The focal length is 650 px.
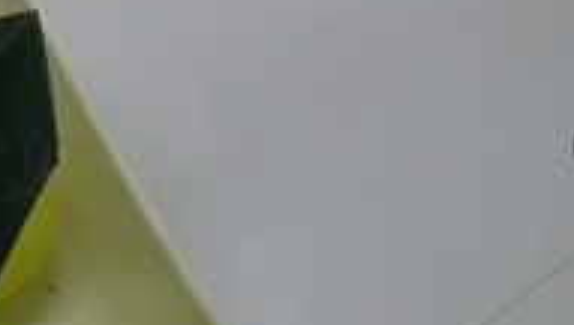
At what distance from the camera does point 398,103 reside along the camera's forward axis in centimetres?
35.3

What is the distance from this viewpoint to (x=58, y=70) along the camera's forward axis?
0.199 metres

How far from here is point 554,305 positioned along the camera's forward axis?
0.995 feet

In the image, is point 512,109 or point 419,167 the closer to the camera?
point 419,167

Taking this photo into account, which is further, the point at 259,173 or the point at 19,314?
the point at 259,173

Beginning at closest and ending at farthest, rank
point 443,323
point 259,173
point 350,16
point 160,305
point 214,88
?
point 160,305 → point 443,323 → point 259,173 → point 214,88 → point 350,16

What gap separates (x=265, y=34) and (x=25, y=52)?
0.915 feet

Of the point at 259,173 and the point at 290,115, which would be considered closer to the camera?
the point at 259,173

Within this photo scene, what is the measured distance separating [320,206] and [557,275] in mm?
117

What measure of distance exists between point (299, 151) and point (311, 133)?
1.4 cm

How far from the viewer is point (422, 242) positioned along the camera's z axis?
30.5 cm

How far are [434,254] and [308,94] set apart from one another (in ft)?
0.336

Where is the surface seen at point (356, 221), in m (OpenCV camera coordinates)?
(0.031, 0.026, 0.303)

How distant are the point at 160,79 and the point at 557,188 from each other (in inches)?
8.43

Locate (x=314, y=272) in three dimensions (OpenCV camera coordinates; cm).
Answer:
(1.1, 4.6, 28.2)

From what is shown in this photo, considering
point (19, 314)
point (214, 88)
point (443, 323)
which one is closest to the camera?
point (19, 314)

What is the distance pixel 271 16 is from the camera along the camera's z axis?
37.1 centimetres

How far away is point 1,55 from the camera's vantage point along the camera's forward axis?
3.28 inches

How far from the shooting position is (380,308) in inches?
11.01

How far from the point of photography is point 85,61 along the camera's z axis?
0.320 m

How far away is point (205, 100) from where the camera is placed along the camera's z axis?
1.061ft

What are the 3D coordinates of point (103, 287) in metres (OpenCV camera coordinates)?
(-0.065, 0.044, 0.235)

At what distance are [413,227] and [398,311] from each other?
44 millimetres
